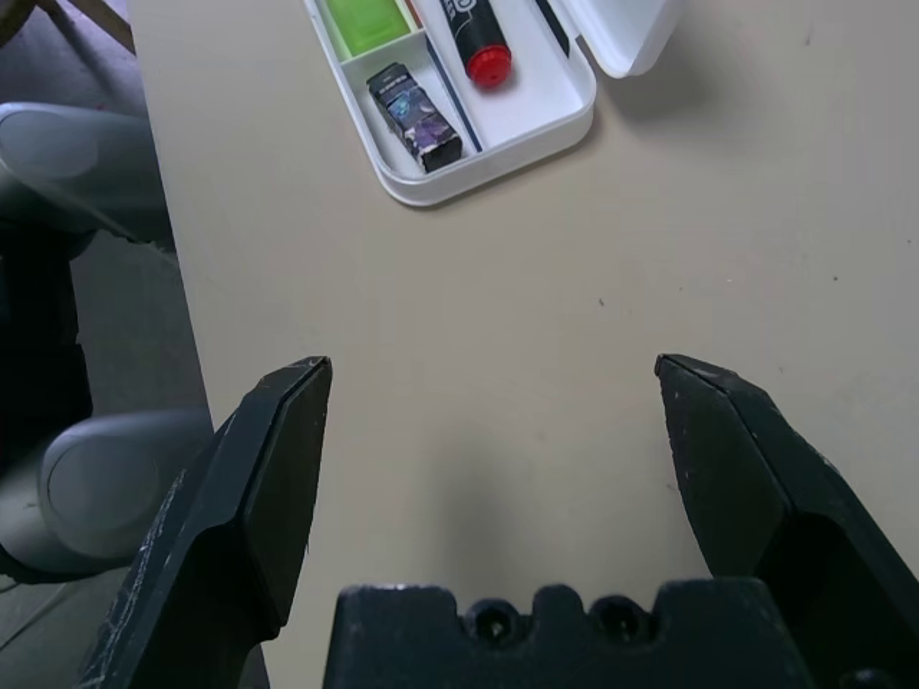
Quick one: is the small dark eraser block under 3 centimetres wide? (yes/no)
yes
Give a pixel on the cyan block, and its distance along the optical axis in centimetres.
cyan block not visible
